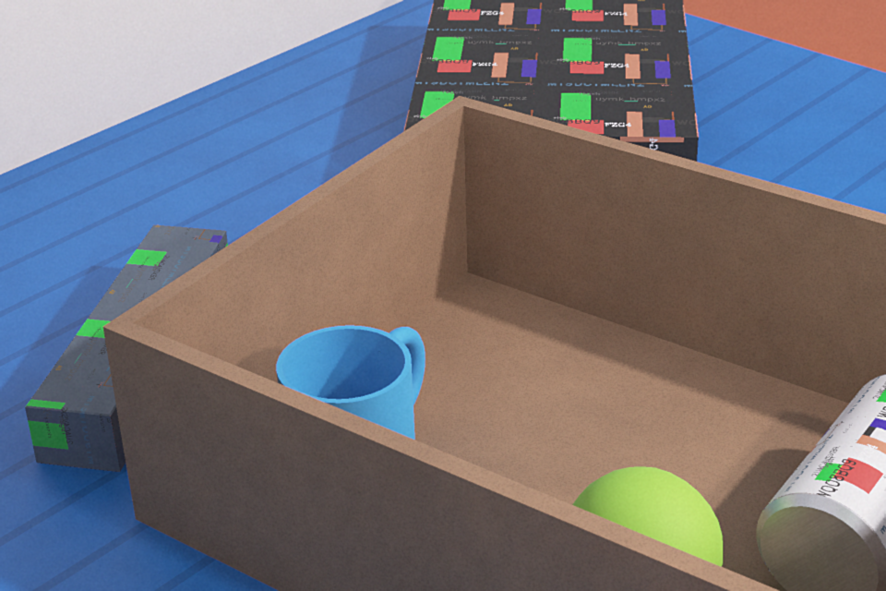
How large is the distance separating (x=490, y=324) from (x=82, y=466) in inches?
10.14

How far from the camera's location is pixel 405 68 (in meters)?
1.30

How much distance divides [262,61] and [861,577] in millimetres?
748

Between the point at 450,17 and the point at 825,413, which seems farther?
the point at 450,17

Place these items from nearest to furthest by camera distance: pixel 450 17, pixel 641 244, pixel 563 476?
1. pixel 563 476
2. pixel 641 244
3. pixel 450 17

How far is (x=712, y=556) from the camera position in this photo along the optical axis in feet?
2.37

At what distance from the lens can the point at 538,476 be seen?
850mm

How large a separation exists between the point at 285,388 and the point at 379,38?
2.225 feet

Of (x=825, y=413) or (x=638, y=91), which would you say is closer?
(x=825, y=413)

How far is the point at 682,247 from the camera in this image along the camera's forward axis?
35.98 inches

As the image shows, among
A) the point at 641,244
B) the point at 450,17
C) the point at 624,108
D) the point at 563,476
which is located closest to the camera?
the point at 563,476

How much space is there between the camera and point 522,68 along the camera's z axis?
115.6 centimetres

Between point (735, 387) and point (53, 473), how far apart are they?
0.38 metres

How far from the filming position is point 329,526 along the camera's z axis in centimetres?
73.6

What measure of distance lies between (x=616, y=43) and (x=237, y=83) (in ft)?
1.01

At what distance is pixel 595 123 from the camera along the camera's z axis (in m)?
1.08

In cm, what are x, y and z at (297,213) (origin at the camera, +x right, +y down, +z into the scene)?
(-7.7, -4.4, 85.7)

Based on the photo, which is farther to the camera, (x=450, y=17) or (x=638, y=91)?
(x=450, y=17)

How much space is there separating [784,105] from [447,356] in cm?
41.7

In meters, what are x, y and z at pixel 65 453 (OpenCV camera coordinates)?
(-0.203, 0.085, 0.867)

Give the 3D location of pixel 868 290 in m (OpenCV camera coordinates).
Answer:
(0.226, -0.003, 0.854)

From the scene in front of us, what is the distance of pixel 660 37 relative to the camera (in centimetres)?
119.7

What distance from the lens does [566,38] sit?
1.20 meters
